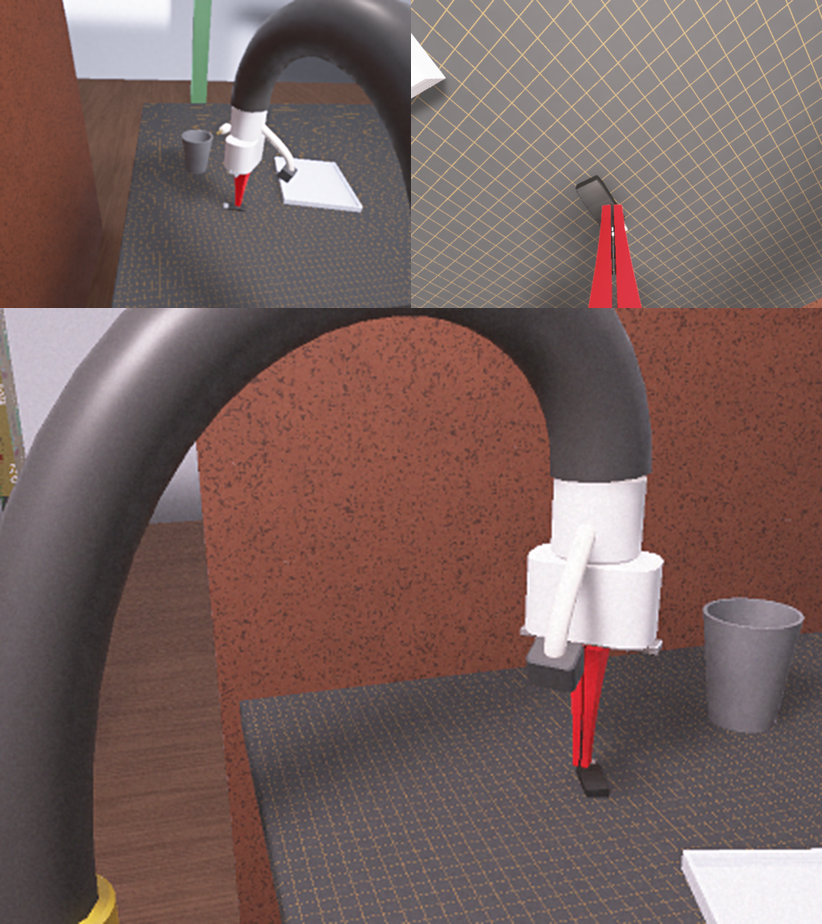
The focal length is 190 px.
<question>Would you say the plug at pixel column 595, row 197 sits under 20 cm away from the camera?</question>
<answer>yes</answer>
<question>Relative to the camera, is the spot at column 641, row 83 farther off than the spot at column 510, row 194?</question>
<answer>no</answer>
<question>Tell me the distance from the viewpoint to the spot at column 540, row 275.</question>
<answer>17.0 cm.</answer>
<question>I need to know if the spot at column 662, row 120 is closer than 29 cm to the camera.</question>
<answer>yes</answer>
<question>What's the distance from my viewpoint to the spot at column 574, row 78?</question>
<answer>Roughly 11.1 cm from the viewpoint.</answer>
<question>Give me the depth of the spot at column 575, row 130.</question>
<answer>Close to 12.3 cm.</answer>
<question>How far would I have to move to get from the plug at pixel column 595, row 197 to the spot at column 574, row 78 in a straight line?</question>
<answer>Around 7.7 cm, point to point.</answer>
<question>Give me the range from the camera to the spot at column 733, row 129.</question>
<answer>About 12.7 cm from the camera.</answer>
